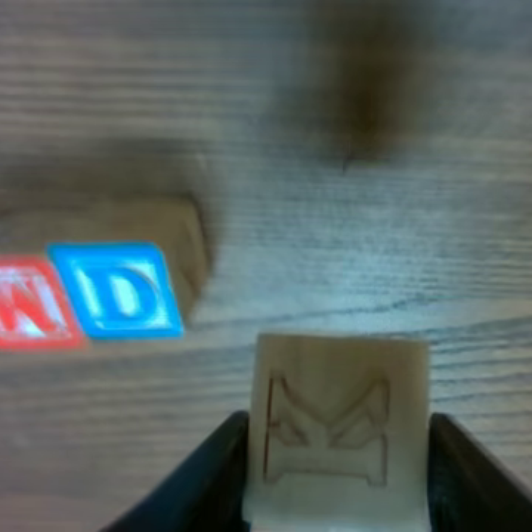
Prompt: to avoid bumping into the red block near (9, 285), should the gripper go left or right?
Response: right

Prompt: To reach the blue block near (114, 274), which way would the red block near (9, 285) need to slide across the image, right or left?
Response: right

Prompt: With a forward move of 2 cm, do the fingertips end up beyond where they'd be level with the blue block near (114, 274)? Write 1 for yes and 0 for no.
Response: 0

